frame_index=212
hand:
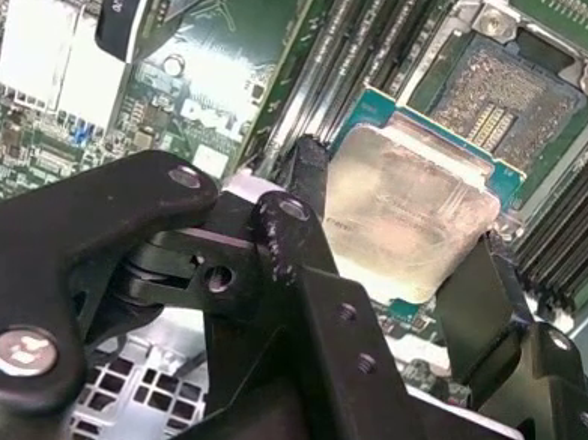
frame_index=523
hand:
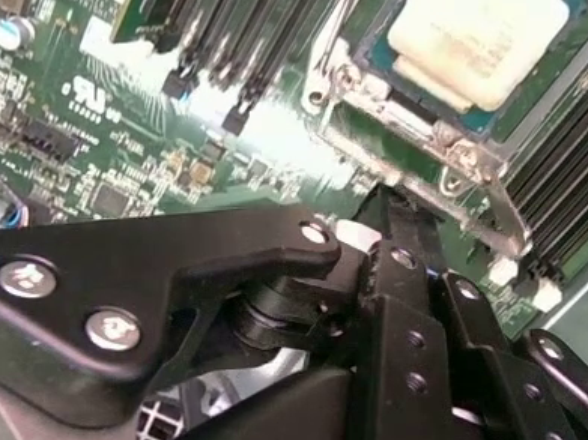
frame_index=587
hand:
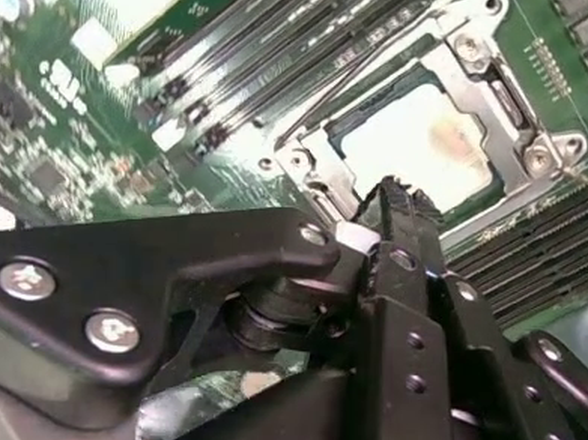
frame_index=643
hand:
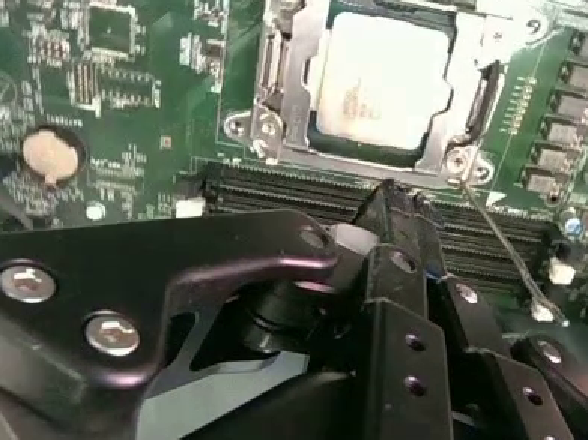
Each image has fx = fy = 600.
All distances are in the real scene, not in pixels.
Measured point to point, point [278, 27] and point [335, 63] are 2.2 cm apart.
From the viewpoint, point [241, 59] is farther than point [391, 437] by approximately 14.4 cm.
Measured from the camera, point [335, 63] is 20.1 cm away.
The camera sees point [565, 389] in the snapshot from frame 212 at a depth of 9.4 cm.
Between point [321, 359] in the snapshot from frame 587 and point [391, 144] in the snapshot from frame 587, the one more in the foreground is point [321, 359] in the snapshot from frame 587.
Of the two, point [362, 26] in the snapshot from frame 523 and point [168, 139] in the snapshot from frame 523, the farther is point [168, 139] in the snapshot from frame 523.
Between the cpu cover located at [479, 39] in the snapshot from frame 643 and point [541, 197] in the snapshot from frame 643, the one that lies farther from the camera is point [541, 197] in the snapshot from frame 643.
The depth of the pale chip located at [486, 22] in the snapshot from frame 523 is 17.4 cm.
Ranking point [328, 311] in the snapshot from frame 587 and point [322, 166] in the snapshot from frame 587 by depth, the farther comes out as point [322, 166] in the snapshot from frame 587.
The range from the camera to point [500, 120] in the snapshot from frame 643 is 21.4 cm.
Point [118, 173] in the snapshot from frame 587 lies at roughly 23.4 cm from the camera.
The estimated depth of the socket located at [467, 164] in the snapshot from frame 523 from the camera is 19.8 cm.
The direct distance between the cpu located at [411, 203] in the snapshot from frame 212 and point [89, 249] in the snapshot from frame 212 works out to 8.2 cm.
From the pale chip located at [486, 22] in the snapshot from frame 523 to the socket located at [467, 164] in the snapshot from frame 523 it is 4.7 cm.
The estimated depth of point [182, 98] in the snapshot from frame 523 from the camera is 18.9 cm.
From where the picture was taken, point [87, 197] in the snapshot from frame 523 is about 22.8 cm away.
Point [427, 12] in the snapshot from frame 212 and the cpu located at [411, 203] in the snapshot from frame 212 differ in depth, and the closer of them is the cpu located at [411, 203] in the snapshot from frame 212.
